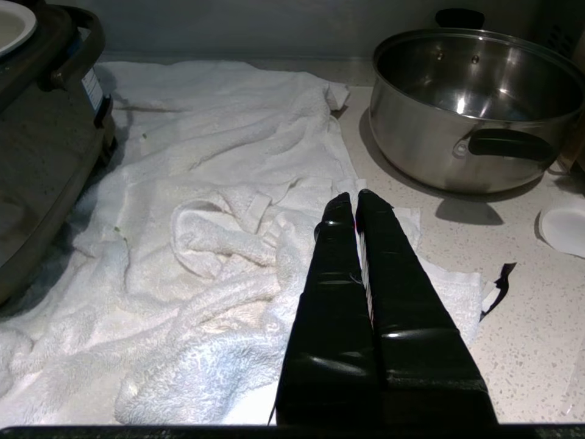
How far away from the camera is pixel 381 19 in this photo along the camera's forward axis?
0.618 meters

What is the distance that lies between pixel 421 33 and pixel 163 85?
0.396m

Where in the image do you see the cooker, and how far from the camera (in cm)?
(4,153), 32.3 cm

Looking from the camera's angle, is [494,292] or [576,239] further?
[576,239]

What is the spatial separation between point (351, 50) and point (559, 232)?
43.1 centimetres

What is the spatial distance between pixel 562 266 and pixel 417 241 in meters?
0.151

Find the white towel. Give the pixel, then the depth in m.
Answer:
(211, 244), 0.392 m

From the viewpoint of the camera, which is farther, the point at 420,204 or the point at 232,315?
the point at 420,204

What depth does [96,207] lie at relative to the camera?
0.444 metres

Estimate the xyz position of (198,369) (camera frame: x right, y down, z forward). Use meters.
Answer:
(-0.056, 0.090, 0.243)

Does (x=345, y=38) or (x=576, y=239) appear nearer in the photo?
(x=576, y=239)

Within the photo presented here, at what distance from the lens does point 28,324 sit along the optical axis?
35.0 centimetres

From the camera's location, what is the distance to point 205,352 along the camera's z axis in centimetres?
24.6

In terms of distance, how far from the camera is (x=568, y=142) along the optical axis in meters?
0.483

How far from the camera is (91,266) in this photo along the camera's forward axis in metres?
0.389

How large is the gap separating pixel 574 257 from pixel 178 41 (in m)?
0.655

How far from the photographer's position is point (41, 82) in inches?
14.25

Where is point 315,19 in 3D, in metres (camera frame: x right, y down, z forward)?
(0.039, -0.317, 0.630)

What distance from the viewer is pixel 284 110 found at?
57.1 cm
